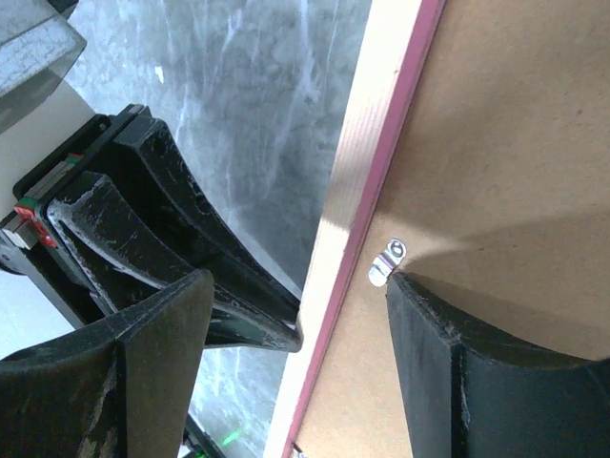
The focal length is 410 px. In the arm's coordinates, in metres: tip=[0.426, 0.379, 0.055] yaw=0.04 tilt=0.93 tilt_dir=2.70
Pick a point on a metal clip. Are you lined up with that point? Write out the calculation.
Metal clip: pixel (385, 260)
Spot straight below the gripper: (340, 260)
Offset right in the picture ≈ 0.014 m
Offset up in the picture ≈ 0.003 m
Picture right, in the arm's axes = (cos(yaw), sin(yaw)) = (cos(0.04), sin(0.04)) = (0.999, 0.040)
Picture up, in the arm's axes = (-sin(yaw), cos(yaw)) = (-0.040, 0.999)
Move = offset right × picture right + offset up × picture up = 0.014 × (0.999, 0.040) + 0.003 × (-0.040, 0.999) = (0.014, 0.004) m
Target = tip + move = (0.426, 0.379) + (0.014, 0.004) = (0.440, 0.383) m
Length of the move = √(0.014² + 0.004²) = 0.015 m
Lined up (within 0.02 m)? 0.015 < 0.02, so yes
